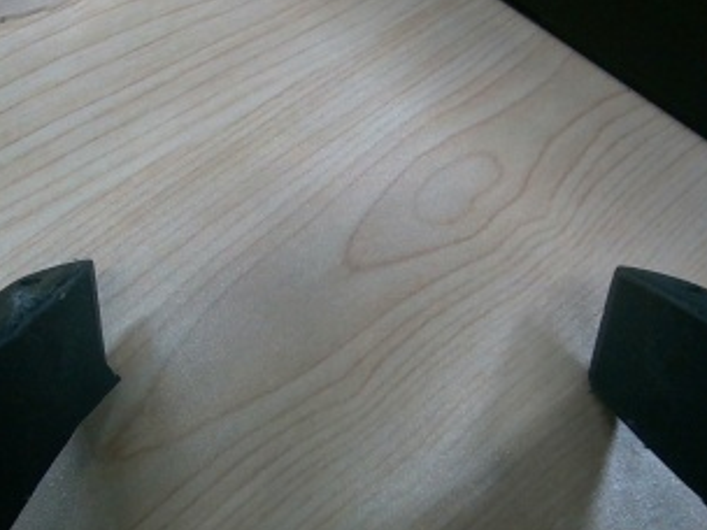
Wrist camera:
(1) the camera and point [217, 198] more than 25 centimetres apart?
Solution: No
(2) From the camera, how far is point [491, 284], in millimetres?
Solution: 107 millimetres
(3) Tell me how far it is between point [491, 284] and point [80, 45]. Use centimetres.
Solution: 11.9 centimetres
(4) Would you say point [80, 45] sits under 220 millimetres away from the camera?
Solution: Yes
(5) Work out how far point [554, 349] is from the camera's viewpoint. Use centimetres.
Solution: 10.3 centimetres
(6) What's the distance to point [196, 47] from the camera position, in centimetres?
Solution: 12.8 centimetres
